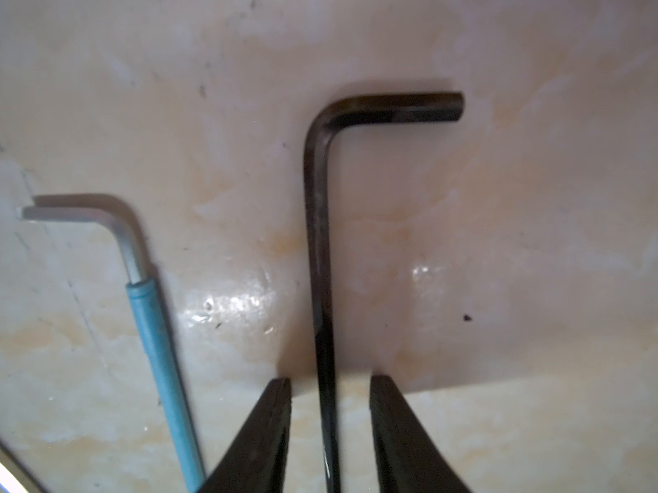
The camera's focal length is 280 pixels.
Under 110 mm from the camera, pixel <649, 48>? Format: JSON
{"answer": true}
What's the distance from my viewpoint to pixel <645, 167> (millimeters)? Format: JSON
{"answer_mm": 74}
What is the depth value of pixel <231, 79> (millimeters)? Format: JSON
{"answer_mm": 66}
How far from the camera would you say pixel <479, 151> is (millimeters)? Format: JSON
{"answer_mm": 73}
